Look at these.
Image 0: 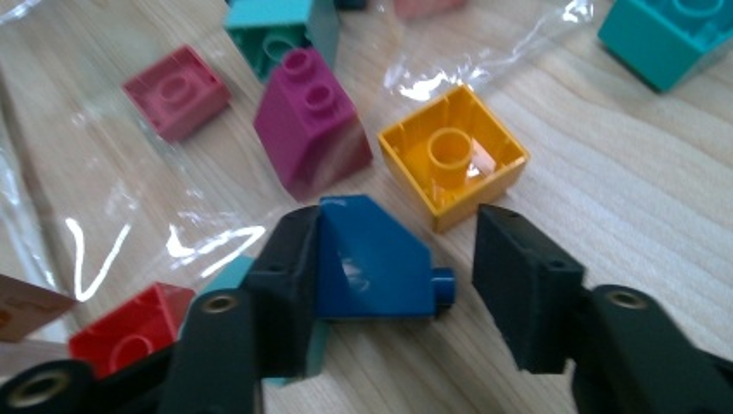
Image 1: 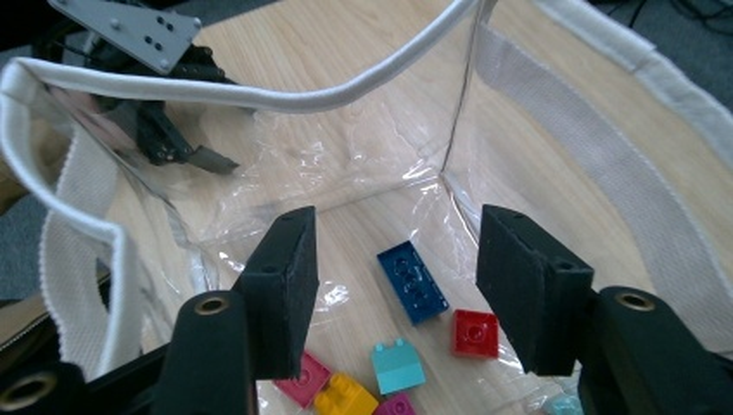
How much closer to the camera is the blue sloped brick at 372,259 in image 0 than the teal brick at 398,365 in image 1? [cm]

17.1

